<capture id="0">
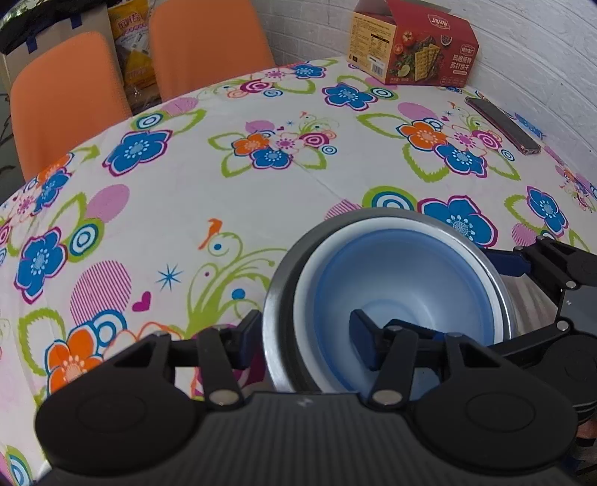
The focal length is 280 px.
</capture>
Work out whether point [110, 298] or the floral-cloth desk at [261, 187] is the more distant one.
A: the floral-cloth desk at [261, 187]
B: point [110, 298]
A
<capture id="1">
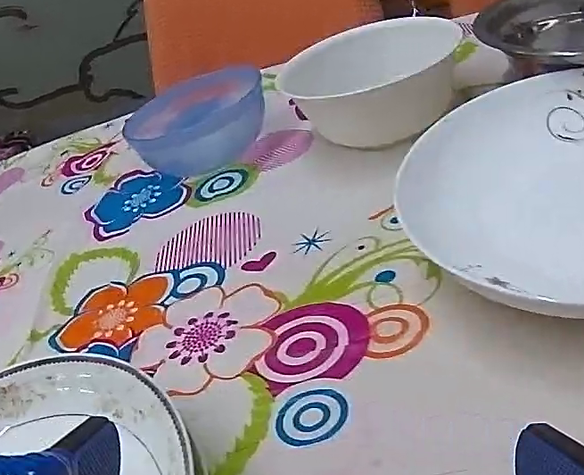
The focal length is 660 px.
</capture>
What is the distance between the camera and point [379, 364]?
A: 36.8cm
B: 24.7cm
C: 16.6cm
B
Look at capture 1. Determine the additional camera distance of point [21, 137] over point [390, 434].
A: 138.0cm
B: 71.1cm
A
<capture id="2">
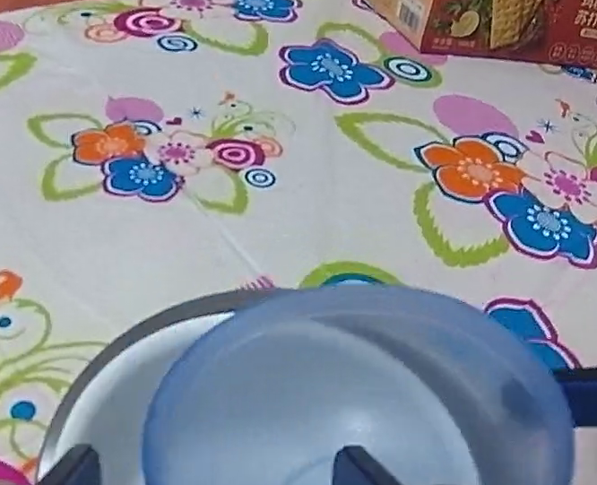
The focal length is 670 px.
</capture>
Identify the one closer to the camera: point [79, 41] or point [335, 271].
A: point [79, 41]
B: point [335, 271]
B
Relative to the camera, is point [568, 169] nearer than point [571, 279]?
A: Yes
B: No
B
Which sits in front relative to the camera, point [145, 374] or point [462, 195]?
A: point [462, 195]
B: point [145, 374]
B
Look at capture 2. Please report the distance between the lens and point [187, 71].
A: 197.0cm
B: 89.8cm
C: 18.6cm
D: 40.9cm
D
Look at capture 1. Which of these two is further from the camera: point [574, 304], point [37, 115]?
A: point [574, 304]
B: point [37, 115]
B
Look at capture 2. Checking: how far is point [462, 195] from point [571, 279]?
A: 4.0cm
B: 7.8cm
B
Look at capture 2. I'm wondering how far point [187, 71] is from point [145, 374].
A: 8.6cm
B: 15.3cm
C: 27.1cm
C
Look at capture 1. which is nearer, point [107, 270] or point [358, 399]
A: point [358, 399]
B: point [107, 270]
A
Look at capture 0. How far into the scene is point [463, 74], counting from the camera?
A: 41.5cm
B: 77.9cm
A
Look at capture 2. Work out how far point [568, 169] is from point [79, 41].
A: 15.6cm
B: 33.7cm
B
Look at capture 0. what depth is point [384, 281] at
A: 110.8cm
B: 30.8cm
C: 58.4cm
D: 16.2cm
D
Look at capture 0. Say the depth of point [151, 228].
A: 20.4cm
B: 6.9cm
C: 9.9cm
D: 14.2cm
A
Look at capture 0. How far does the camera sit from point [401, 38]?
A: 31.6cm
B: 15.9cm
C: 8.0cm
A
